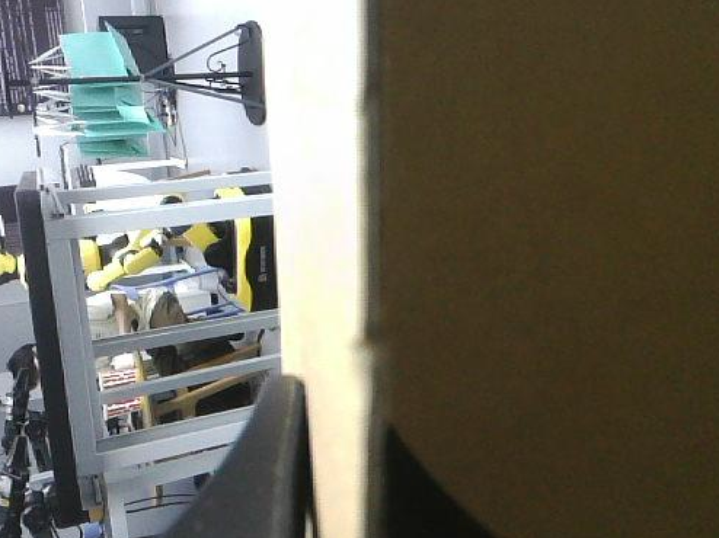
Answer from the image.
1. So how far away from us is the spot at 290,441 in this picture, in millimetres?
About 94mm.
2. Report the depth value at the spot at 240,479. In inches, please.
About 3.3in.
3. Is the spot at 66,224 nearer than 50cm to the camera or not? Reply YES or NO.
NO.
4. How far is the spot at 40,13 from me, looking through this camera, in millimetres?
About 3897mm.
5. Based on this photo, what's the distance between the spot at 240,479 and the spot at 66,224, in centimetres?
About 127.3cm.
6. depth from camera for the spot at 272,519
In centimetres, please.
About 7.6cm.
